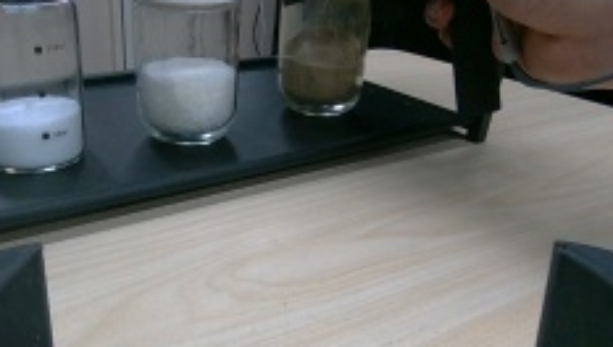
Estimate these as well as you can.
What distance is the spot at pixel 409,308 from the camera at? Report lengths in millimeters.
Maybe 223 mm.

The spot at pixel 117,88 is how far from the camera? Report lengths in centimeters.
The spot at pixel 117,88 sits about 43.1 cm away.

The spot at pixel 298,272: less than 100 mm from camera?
nope

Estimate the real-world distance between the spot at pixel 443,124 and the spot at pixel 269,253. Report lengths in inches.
About 7.7 in, straight-line.

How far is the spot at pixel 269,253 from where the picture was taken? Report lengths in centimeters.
It's about 25.1 cm away.

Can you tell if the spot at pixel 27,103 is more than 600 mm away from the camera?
nope

